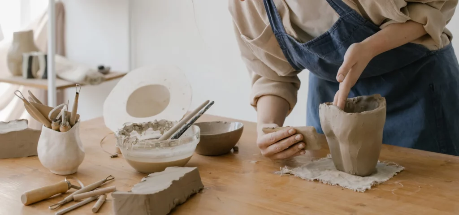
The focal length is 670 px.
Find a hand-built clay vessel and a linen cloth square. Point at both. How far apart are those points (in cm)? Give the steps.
Hand-built clay vessel: at (355, 133), depth ≈ 144.9 cm
Linen cloth square: at (343, 178), depth ≈ 147.7 cm
Gap in the image plane ≈ 10.3 cm
Depth gap = 147.7 − 144.9 = 2.8 cm
Straight-line distance = √(gap in the image plane² + depth gap²) = √(10.3² + 2.8²) = 10.7 cm
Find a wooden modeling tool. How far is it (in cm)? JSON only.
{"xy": [80, 191], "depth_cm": 138.8}
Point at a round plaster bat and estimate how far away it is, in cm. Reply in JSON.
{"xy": [148, 96], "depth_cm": 184.7}
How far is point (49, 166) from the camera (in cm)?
149.3
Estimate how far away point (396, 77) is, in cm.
175.6
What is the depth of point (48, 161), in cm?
148.7
